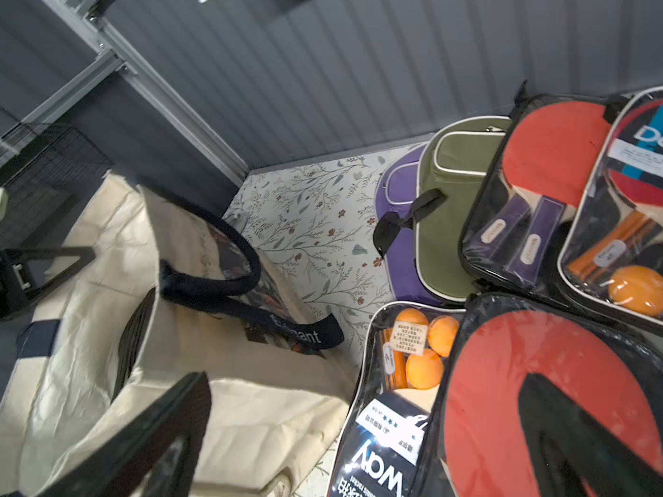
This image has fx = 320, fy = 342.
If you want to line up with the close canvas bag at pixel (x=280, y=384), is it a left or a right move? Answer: Left.
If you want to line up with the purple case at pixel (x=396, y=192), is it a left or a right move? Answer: Right.
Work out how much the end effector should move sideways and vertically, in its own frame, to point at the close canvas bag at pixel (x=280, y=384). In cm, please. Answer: 8.2 cm left, 16.9 cm down.
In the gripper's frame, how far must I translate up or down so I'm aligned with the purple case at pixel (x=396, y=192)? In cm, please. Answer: 11.9 cm down.
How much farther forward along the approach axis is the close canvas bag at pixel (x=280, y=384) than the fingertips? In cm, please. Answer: Roughly 12.8 cm.
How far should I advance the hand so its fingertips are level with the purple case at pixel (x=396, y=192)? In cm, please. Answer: Roughly 42.3 cm.
